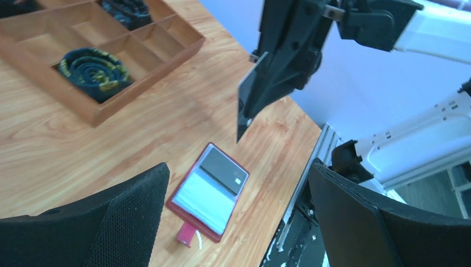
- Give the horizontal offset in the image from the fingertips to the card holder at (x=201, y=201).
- It comes to 6.2 cm to the left.
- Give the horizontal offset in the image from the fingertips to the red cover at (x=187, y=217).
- It comes to 8.0 cm to the left.
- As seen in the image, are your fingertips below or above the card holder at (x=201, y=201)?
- In the image, the fingertips are above the card holder at (x=201, y=201).
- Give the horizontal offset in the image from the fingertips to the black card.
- It comes to 4.1 cm to the left.
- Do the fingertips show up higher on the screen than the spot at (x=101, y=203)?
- Yes.
